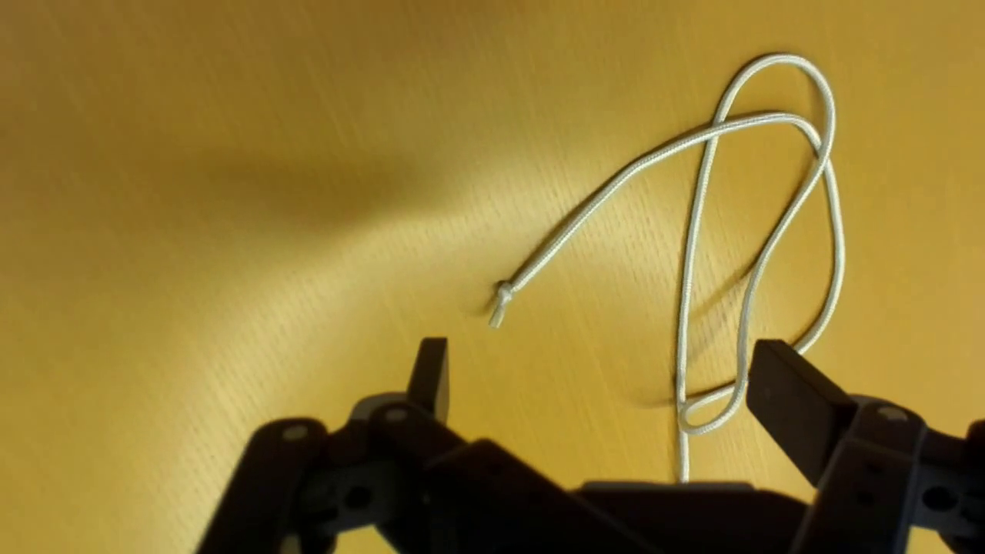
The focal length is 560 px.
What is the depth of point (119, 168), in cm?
28.1
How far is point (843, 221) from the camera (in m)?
0.412
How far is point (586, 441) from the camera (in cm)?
39.5
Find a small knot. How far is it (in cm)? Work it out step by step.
Pixel: (504, 293)
Edge pixels: (496, 328), (507, 281)
Apparent span = √((507 − 496)² + (328 − 281)²) = 48 px
Actual span ≈ 2.9 cm
Depth = focal length × actual span / apparent span = 560 × 2.9 / 48 = 33.8 cm
